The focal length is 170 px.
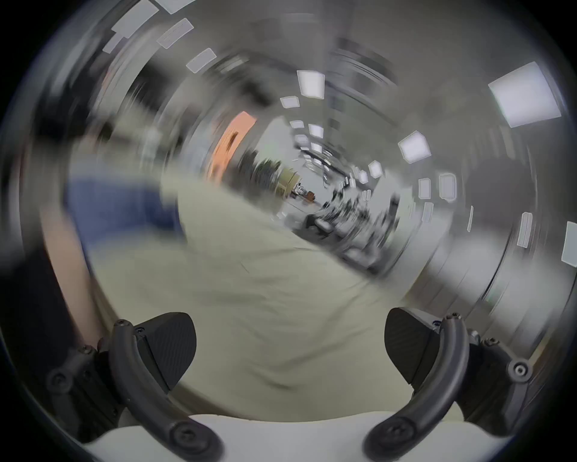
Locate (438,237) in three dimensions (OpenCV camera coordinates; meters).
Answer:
(2.531, 0.111, 2.167)

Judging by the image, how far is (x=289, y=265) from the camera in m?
0.692

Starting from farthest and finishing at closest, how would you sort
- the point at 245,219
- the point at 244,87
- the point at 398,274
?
1. the point at 244,87
2. the point at 398,274
3. the point at 245,219

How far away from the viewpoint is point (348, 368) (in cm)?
30.3

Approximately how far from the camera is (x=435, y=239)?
87.19 inches

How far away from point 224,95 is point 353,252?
8590mm

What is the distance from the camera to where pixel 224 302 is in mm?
350

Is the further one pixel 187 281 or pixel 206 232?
pixel 206 232

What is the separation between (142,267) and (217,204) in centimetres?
64.3

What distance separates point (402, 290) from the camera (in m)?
2.520

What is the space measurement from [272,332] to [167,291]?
0.792 feet

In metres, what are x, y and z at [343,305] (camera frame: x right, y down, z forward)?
(0.208, 0.279, 0.586)

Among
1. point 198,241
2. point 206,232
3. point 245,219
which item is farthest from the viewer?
point 245,219

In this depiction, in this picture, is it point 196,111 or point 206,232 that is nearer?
point 206,232

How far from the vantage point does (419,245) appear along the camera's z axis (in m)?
2.648

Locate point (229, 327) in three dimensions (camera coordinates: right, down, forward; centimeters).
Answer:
(-11.8, 19.2, 29.6)

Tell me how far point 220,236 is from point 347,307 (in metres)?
0.546

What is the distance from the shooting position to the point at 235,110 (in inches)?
267.61

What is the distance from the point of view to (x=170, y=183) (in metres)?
0.745

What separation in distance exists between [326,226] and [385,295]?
3335 mm

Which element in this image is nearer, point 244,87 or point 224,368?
point 224,368

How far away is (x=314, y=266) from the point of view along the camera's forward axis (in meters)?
0.828

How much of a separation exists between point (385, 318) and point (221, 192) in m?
1.216
